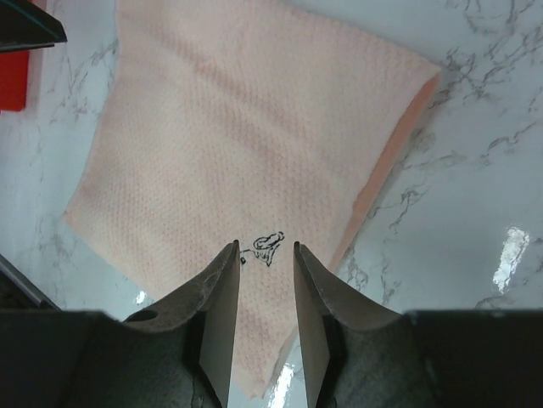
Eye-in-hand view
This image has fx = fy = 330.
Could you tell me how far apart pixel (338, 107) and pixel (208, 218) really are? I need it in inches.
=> ~5.0 inches.
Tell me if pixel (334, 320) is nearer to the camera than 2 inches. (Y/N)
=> N.
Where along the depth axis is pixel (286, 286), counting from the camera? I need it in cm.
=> ~22.7 centimeters.
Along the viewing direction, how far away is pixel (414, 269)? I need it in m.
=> ~0.183 meters.
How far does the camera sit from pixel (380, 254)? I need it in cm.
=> ~19.2 centimeters.
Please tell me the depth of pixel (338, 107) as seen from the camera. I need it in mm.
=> ~199 millimeters.
